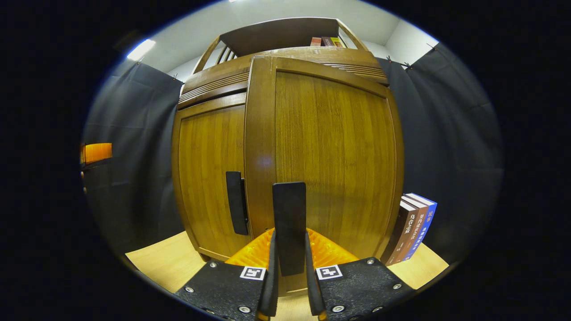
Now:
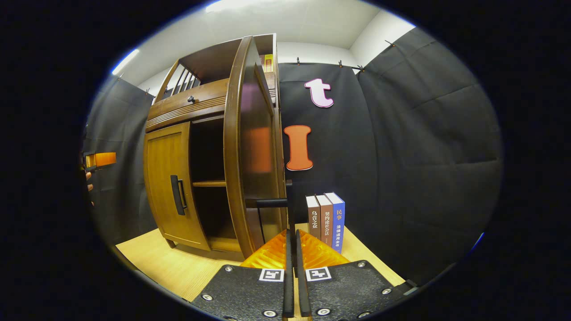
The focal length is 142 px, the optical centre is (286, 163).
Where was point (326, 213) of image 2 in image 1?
[421, 216]
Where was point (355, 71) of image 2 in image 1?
[403, 68]
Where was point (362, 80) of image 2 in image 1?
[413, 77]
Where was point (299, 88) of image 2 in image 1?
hidden
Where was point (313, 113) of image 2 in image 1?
hidden
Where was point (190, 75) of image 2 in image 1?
[232, 53]
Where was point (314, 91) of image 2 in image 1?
hidden
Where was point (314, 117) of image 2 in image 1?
hidden
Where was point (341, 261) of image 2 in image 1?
on the gripper
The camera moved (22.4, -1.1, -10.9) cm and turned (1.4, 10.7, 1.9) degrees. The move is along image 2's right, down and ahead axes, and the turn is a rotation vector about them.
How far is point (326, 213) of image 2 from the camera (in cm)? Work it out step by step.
In image 1: (421, 216)
Lens distortion: too large to triangulate
Depth by eye ≈ 42.6 cm
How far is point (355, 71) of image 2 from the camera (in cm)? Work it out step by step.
In image 1: (403, 68)
Lens distortion: too large to triangulate
Depth by eye ≈ 92.5 cm
